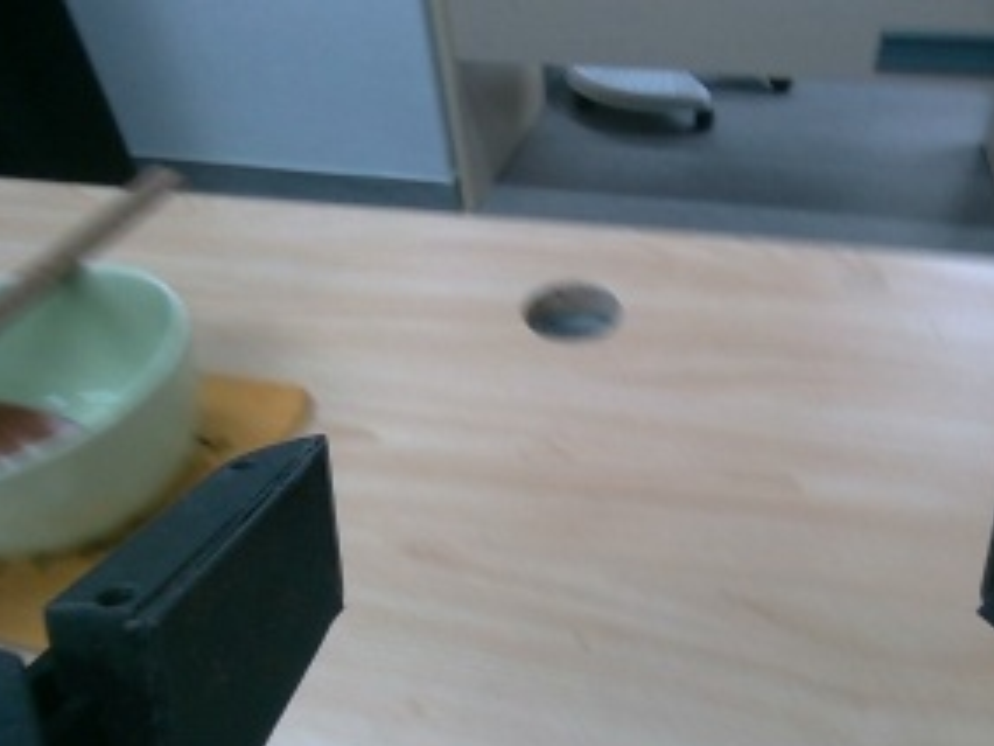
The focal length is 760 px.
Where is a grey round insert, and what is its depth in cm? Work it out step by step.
Pixel: (575, 309)
Edges: (523, 311), (621, 311)
Size in the image = 621 − 523 = 98 px
Real size ≈ 5.0 cm
Depth = focal length × real size ÷ size in the image = 760 × 5.0 ÷ 98 = 38.8 cm
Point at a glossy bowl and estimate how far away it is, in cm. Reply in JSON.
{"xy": [99, 464], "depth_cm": 24.4}
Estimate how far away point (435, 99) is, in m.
1.501
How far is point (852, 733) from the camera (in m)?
0.229
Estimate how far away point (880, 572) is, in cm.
27.1
